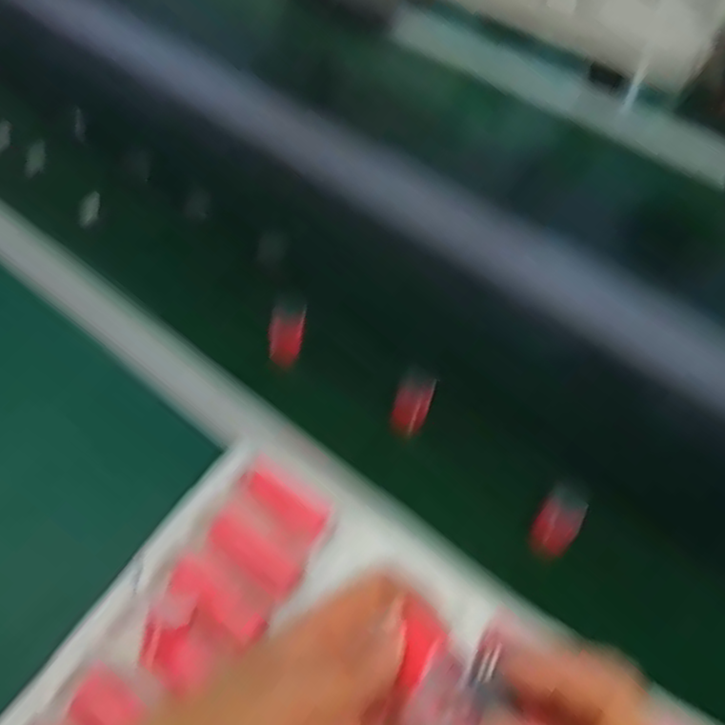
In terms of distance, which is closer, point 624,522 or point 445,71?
point 624,522

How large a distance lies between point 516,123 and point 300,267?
614 millimetres

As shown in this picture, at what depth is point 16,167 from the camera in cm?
77.3

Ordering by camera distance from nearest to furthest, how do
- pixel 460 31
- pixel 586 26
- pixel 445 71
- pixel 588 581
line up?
pixel 586 26 → pixel 588 581 → pixel 460 31 → pixel 445 71

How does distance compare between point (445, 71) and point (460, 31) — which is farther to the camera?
point (445, 71)

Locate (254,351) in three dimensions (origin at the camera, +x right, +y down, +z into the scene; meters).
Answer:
(-0.147, -0.020, 0.947)

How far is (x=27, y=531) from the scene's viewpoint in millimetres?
836

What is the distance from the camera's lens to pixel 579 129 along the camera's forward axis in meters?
0.978

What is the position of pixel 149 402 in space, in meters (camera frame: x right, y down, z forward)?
(-0.272, 0.047, 0.888)

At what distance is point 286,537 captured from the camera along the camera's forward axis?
52.0cm

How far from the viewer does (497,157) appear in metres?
1.347

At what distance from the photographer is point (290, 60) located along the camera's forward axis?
51.57 inches

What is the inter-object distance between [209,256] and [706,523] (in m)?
0.654

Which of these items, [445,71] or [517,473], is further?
[445,71]

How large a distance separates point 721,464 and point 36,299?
799mm

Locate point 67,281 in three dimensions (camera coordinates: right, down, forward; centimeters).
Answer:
(-34.7, -9.8, 80.0)

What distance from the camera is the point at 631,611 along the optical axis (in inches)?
32.03

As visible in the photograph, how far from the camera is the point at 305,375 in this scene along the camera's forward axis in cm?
98.1

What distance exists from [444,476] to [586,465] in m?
0.185

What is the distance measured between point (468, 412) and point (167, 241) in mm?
466

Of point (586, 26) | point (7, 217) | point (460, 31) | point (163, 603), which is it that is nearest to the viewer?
point (586, 26)

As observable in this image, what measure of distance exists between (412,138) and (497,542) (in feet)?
2.693

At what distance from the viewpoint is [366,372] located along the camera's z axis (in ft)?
3.255
